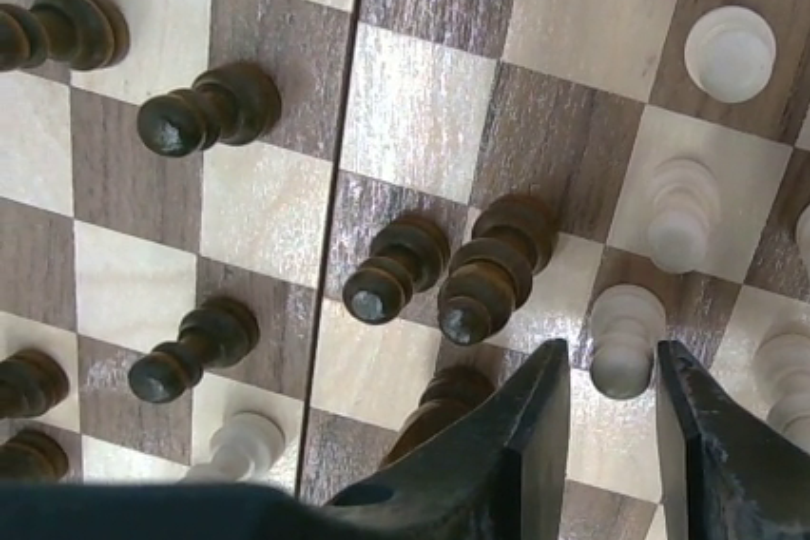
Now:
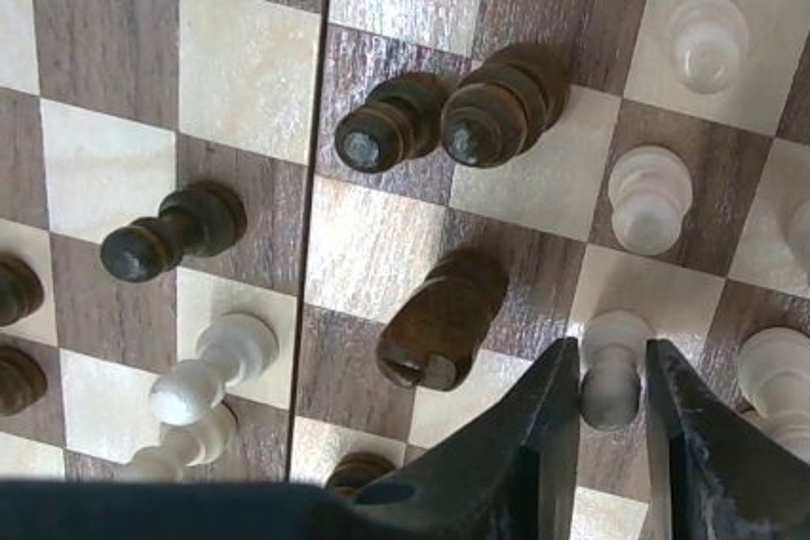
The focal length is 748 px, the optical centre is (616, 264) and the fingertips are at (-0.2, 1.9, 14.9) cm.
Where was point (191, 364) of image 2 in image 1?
[205, 468]
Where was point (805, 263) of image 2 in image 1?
[767, 400]
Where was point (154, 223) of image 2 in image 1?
[176, 347]
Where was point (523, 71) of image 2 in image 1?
[514, 234]
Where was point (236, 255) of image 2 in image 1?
[248, 362]
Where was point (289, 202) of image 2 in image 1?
[299, 320]
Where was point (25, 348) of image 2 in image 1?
[50, 433]
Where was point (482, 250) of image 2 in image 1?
[475, 368]
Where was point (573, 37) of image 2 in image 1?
[561, 191]
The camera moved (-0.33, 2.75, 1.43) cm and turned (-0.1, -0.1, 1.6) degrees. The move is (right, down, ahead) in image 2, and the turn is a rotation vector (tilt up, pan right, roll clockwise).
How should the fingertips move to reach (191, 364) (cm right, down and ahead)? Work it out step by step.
Match in image 1: (205, 468)
Lens distortion: small
Corrected for the turn = (205, 468) rotated by (0.1, 0.1, -1.6) degrees = (213, 478)
Parallax in y = 478 - 364 = 114 px
Pixels from centre = 478 - 264 = 214 px
Depth = (focal length × move down - pixels from centre × move ahead) / parallax = (748 × 2.75 - 214 × 1.43) / 114 = (2057 - 306.02) / 114 = 1750.98 / 114 = 15.4 cm
Right of the camera ≈ -8.9 cm
Down from the camera ≈ 2.1 cm
From the fingertips = (right, down, depth) - fingertips = (-8.9, 2.1, 15.4) - (-0.2, 1.9, 14.9) = (-8.7, 0.2, 0.5) cm
Is that point where the fingertips would close? no
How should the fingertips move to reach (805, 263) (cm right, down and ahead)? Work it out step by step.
Match in image 1: (767, 400)
Lens distortion: small
Corrected for the turn = (767, 400) rotated by (0.1, 0.1, -1.6) degrees = (772, 394)
Parallax in y = 394 - 263 = 131 px
Pixels from centre = 394 - 264 = 130 px
Depth = (focal length × move down - pixels from centre × move ahead) / parallax = (748 × 2.75 - 130 × 1.43) / 131 = (2057 - 185.9) / 131 = 1871.1 / 131 = 14.3 cm
Right of the camera = (x - centre x) × depth / focal length = (805 - 616) × 14.3 / 748 = 3.6 cm
Down from the camera = (y - centre y) × depth / focal length = (263 - 264) × 14.3 / 748 = 0.0 cm
From the fingertips = (right, down, depth) - fingertips = (3.6, 0.0, 14.3) - (-0.2, 1.9, 14.9) = (3.8, -1.9, -0.6) cm
Is that point where the fingertips would close? maybe
